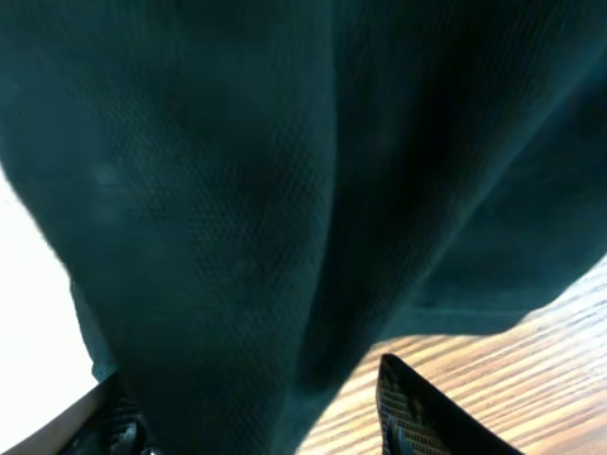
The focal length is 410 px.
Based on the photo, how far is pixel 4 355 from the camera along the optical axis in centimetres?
9.0

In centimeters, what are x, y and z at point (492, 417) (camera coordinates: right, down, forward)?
(7.7, 7.8, 17.4)

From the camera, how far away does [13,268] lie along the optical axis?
3.15 inches

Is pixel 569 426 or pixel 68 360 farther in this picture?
pixel 569 426

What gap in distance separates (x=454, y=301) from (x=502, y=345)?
0.04 metres

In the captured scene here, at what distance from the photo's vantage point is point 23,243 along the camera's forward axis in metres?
0.08

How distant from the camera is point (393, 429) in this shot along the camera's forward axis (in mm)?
85

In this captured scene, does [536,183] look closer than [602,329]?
Yes

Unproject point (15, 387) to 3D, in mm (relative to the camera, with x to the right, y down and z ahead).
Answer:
(-72, 40, 96)

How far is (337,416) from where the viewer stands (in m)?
0.14

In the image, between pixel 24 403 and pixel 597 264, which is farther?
pixel 597 264

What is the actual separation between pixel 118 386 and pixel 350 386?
0.08 metres

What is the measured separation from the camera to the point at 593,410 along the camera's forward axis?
7.80 inches

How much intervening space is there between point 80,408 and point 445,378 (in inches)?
4.83

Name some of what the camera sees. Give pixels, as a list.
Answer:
- dark cloth [245, 190]

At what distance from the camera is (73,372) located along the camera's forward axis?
9.9cm

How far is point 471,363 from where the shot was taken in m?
0.15
